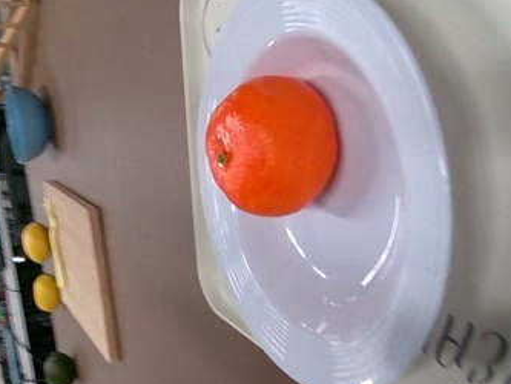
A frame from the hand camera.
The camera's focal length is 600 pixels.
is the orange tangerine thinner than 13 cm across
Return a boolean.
True
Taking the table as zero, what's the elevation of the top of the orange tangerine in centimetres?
6.4 cm
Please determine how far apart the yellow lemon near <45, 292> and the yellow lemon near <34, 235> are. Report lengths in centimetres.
12.8 cm
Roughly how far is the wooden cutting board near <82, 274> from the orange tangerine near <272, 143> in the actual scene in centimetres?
70.9 cm
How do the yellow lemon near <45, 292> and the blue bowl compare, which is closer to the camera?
The blue bowl
